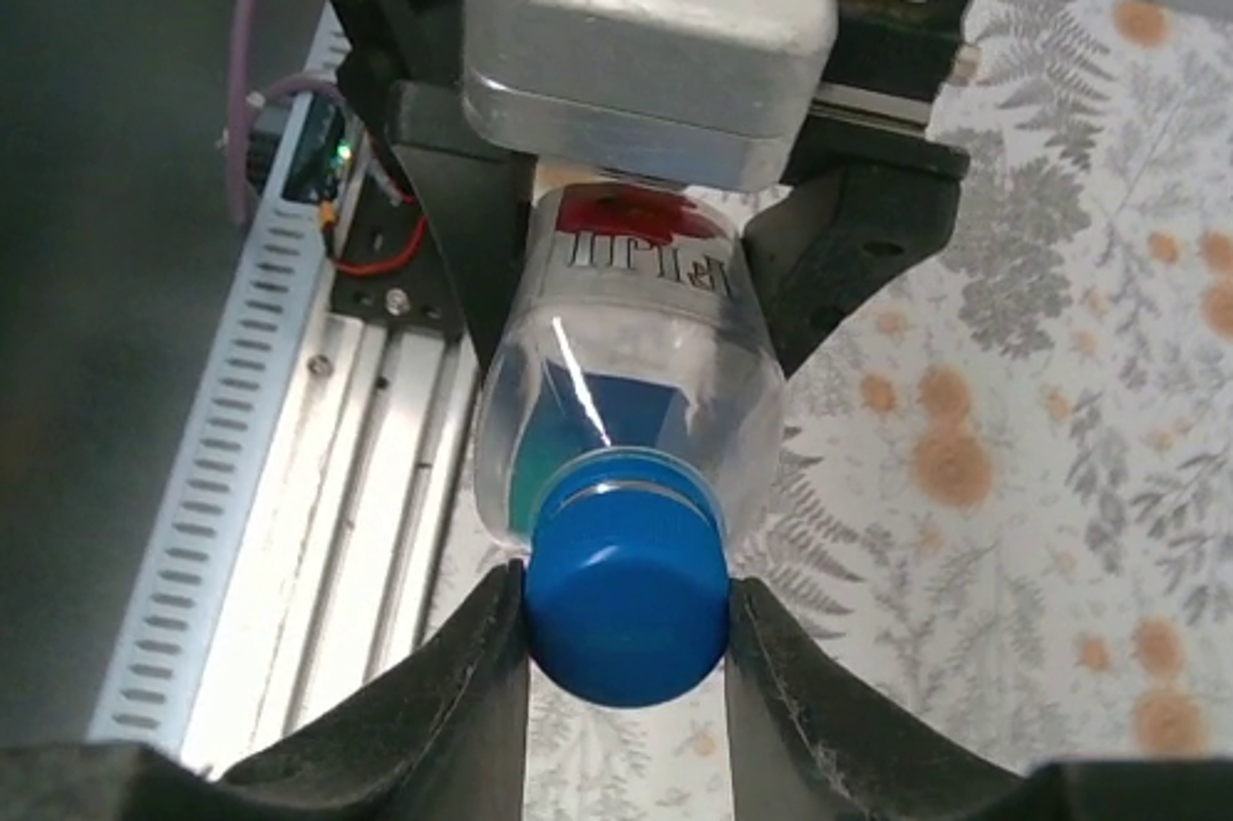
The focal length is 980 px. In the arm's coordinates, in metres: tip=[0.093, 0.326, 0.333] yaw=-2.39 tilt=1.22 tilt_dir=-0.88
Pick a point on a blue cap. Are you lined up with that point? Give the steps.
Blue cap: at (628, 594)
Where the gripper would land if lowered straight down: (633, 595)
Error right in the image ≈ -0.003 m
Error up in the image ≈ -0.003 m
Image right, in the arm's axes = (cos(yaw), sin(yaw)) = (cos(-2.39), sin(-2.39)) = (-0.731, -0.683)
Image up, in the arm's axes = (-sin(yaw), cos(yaw)) = (0.683, -0.731)
Move = error right · image right + error up · image up = -0.003 · (-0.731, -0.683) + (-0.003) · (0.683, -0.731) = (0.000, 0.004) m
Goal = tip + move = (0.093, 0.326) + (0.000, 0.004) = (0.093, 0.330) m
Distance to move = √(0.000² + 0.004²) = 0.004 m
Lined up (within 0.02 m)? 0.004 < 0.02, so yes
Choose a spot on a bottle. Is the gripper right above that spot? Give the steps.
Bottle: at (636, 388)
Where the gripper would land if lowered straight down: (633, 595)
Error right in the image ≈ 0.001 m
Error up in the image ≈ 0.040 m
Image right, in the arm's axes = (cos(yaw), sin(yaw)) = (cos(-2.39), sin(-2.39)) = (-0.731, -0.683)
Image up, in the arm's axes = (-sin(yaw), cos(yaw)) = (0.683, -0.731)
Move = error right · image right + error up · image up = 0.001 · (-0.731, -0.683) + 0.040 · (0.683, -0.731) = (0.027, -0.030) m
Goal = tip + move = (0.093, 0.326) + (0.027, -0.030) = (0.120, 0.296) m
Distance to move = √(0.027² + (-0.030)²) = 0.040 m
Lined up (within 0.02 m)? 0.040 ≥ 0.02, so no
